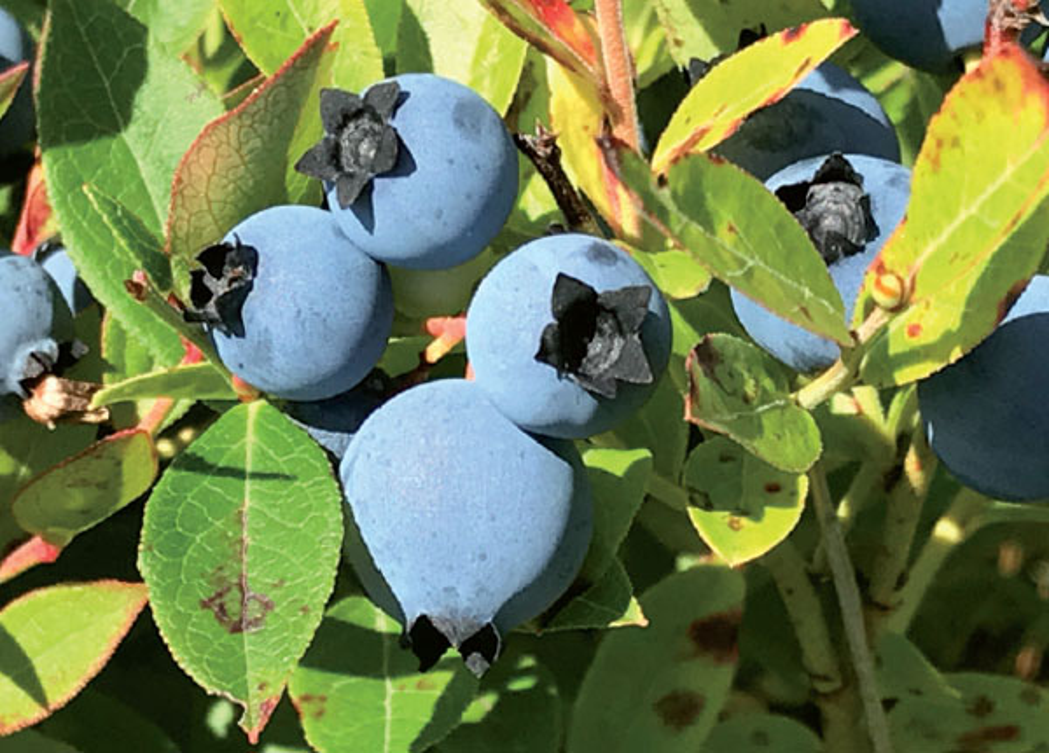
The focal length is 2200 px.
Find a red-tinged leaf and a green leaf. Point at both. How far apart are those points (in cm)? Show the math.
Red-tinged leaf: at (249, 156), depth ≈ 10.0 cm
Green leaf: at (243, 554), depth ≈ 9.8 cm
Offset across the image ≈ 1.8 cm
Depth offset = 10.0 - 9.8 = 0.2 cm
Distance = √(offset across the image² + depth offset²) = √(1.8² + 0.2²) = 1.8 cm
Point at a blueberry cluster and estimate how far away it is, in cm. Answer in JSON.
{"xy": [439, 441], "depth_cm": 9.3}
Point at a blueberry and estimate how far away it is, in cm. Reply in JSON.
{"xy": [462, 519], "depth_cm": 9.2}
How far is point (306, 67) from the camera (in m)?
0.099
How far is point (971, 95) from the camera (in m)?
0.083
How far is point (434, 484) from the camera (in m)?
0.092
